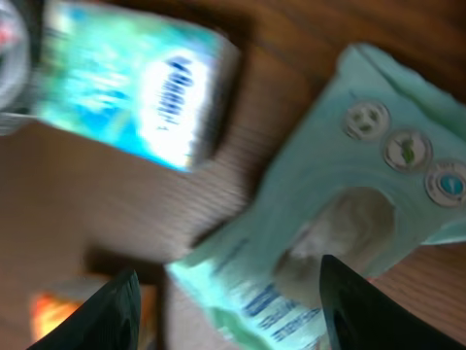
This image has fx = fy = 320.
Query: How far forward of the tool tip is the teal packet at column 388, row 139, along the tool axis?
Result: roughly 0.025 meters
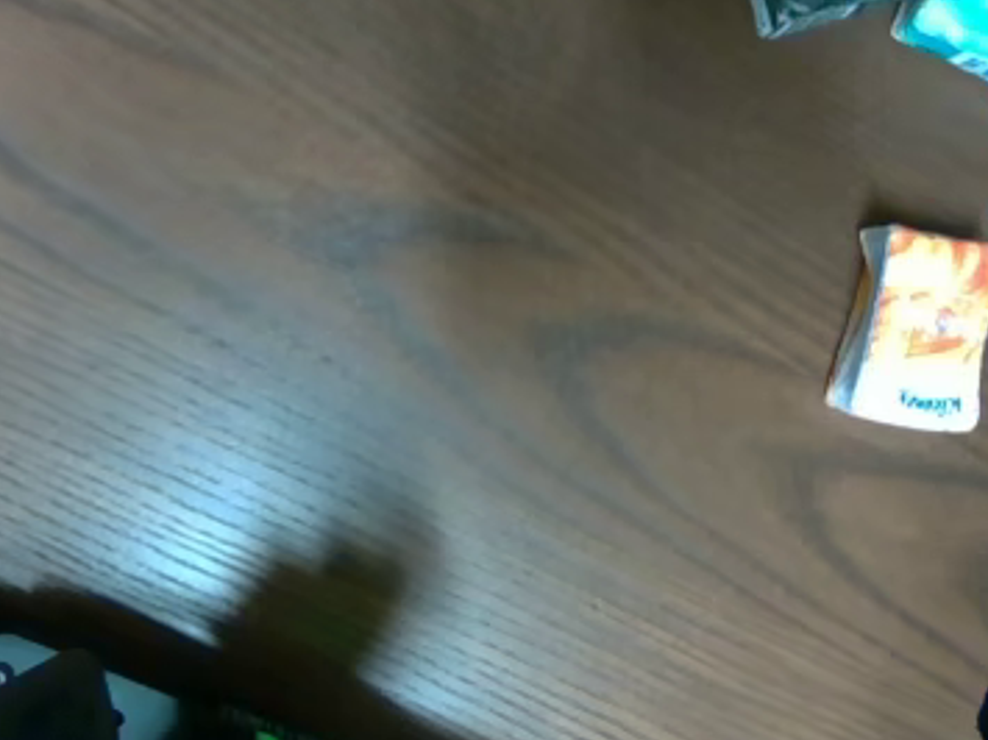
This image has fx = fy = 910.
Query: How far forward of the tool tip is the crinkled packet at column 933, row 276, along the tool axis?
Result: roughly 0.250 meters
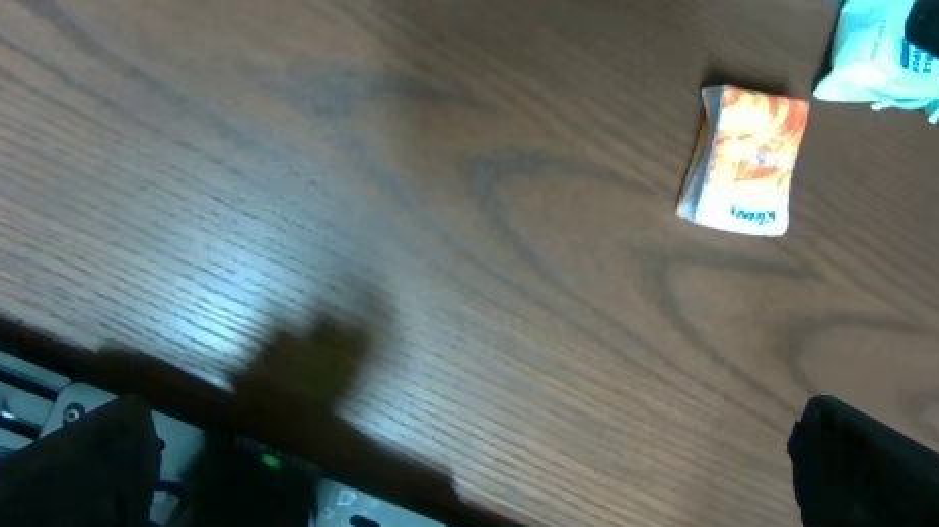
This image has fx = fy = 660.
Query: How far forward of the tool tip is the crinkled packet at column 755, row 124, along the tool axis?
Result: roughly 0.250 meters
